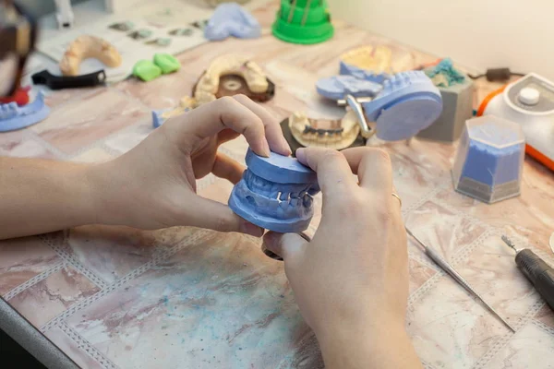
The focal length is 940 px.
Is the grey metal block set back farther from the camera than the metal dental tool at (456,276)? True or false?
true
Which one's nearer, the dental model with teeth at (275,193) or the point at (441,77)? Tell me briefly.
Closer: the dental model with teeth at (275,193)
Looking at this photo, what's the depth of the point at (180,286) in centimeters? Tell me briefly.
The camera is 75.5 cm from the point at (180,286).
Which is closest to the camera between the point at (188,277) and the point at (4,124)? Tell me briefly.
The point at (188,277) is closer to the camera.
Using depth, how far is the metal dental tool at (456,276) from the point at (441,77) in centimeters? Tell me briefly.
About 24.6 cm apart.
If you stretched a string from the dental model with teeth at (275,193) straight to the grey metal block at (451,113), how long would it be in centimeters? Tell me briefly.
It comes to 29.1 cm.
